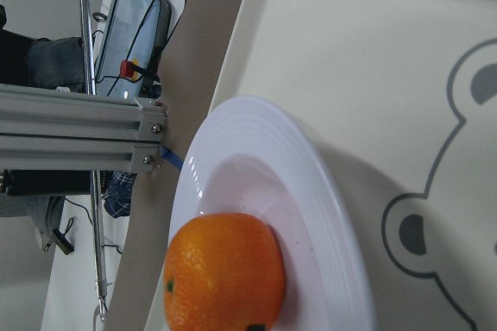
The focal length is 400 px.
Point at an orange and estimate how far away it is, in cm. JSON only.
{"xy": [225, 273], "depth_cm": 17.6}
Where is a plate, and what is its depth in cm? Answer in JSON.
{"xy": [252, 164], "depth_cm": 20.8}
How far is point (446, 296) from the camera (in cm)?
16.1
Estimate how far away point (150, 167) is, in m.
0.390
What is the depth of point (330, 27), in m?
0.220
